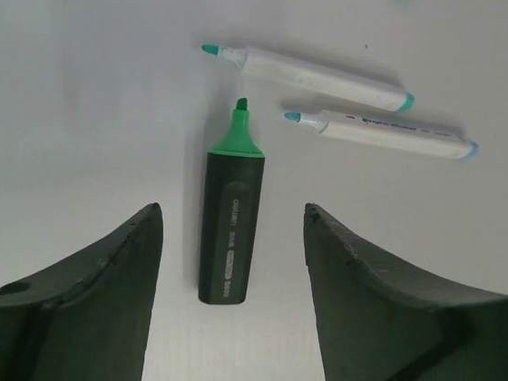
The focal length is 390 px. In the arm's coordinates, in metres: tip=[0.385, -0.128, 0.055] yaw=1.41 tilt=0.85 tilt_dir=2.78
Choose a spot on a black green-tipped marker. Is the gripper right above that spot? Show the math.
Black green-tipped marker: pixel (236, 158)
Where the gripper would land: (218, 199)
Error right in the picture ≈ 0.008 m
Error up in the picture ≈ 0.020 m
Picture right, in the arm's axes = (cos(yaw), sin(yaw)) = (cos(1.41), sin(1.41)) = (0.160, 0.987)
Picture up, in the arm's axes = (-sin(yaw), cos(yaw)) = (-0.987, 0.160)
Move = error right * picture right + error up * picture up = 0.008 * (0.160, 0.987) + 0.020 * (-0.987, 0.160) = (-0.018, 0.011) m
Target = tip + move = (0.385, -0.128) + (-0.018, 0.011) = (0.367, -0.117) m
Distance to move = sqrt((-0.018)^2 + 0.011^2) = 0.021 m
Lined up (within 0.02 m)? 0.021 >= 0.02, so no
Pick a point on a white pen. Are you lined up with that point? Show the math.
White pen: pixel (270, 65)
Where the gripper would land: (218, 199)
Error right in the picture ≈ 0.025 m
Error up in the picture ≈ 0.063 m
Picture right, in the arm's axes = (cos(yaw), sin(yaw)) = (cos(1.41), sin(1.41)) = (0.160, 0.987)
Picture up, in the arm's axes = (-sin(yaw), cos(yaw)) = (-0.987, 0.160)
Move = error right * picture right + error up * picture up = 0.025 * (0.160, 0.987) + 0.063 * (-0.987, 0.160) = (-0.058, 0.035) m
Target = tip + move = (0.385, -0.128) + (-0.058, 0.035) = (0.327, -0.093) m
Distance to move = sqrt((-0.058)^2 + 0.035^2) = 0.068 m
Lined up (within 0.02 m)? 0.068 >= 0.02, so no
